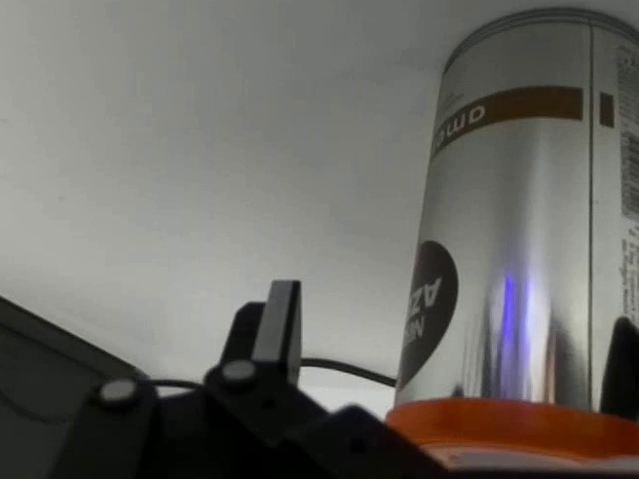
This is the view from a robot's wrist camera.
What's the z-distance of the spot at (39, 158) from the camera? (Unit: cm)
Roughly 35.2 cm from the viewpoint.
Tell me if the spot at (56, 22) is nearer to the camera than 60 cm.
Yes
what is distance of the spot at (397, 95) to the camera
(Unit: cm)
Looks like 25.4 cm.
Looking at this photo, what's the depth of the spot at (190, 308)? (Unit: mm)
Estimated at 510 mm.
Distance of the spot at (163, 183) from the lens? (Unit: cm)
Its depth is about 34.8 cm.
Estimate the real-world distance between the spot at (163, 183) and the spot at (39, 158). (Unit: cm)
Just about 6.7 cm.
